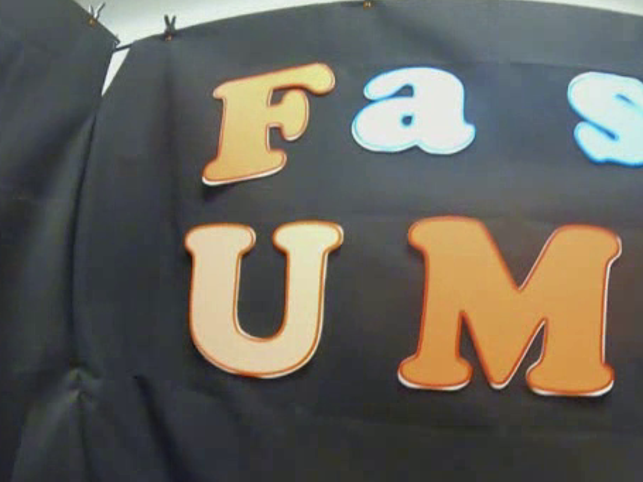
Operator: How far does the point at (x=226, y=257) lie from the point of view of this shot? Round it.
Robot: Looks like 0.86 m.
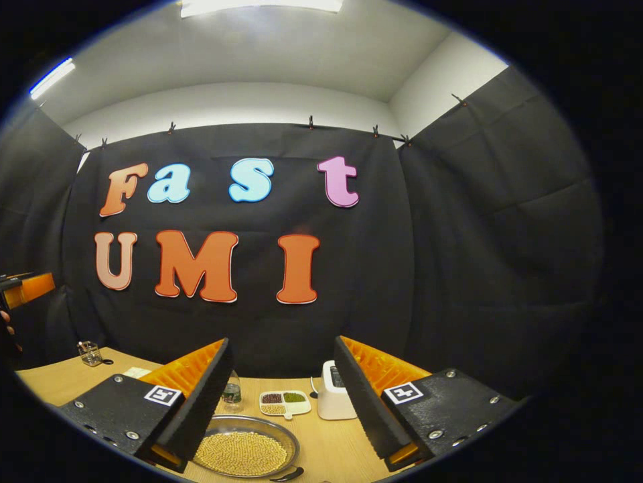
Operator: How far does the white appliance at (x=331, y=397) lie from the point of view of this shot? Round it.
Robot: Looks like 0.39 m.
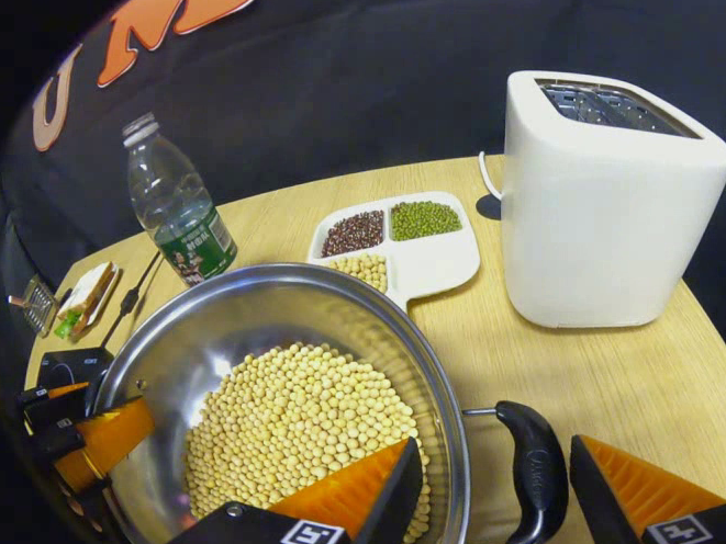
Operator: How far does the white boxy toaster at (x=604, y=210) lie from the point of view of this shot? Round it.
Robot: Looks like 0.14 m.
